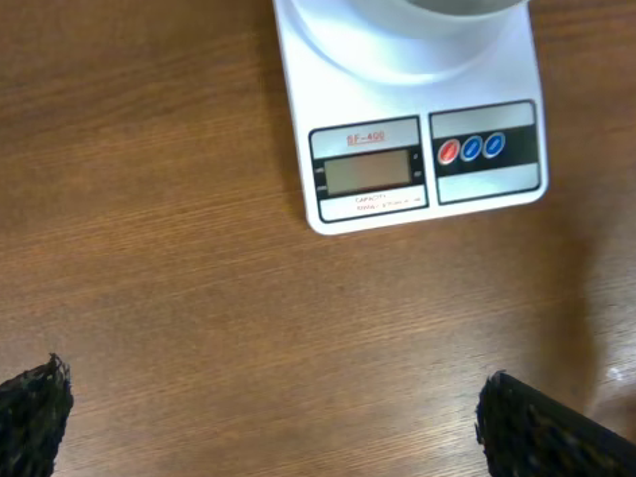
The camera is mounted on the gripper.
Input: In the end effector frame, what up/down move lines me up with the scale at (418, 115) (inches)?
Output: 1.0 up
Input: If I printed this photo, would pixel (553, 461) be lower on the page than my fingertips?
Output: yes
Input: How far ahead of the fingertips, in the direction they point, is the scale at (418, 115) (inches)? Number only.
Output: 7.7
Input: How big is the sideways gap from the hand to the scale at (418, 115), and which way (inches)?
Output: 3.2 to the right
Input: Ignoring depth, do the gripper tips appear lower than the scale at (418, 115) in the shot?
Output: yes
